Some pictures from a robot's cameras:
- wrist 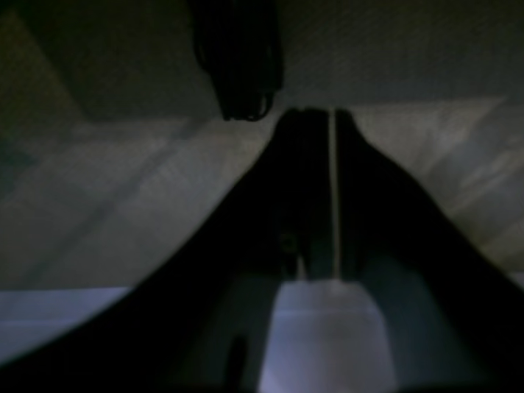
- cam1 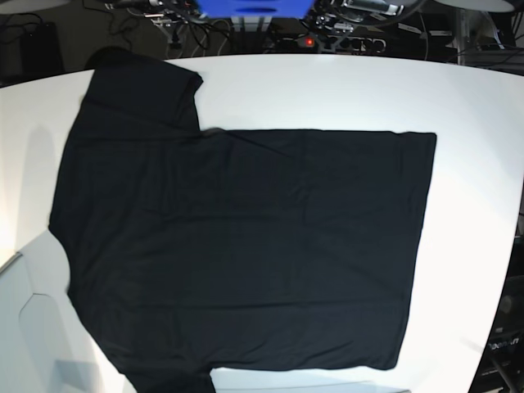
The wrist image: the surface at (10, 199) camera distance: 1.055 m.
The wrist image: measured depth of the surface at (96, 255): 1.216 m.
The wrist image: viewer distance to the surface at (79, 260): 1.249 m.
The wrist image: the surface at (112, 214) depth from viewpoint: 1.067 m.
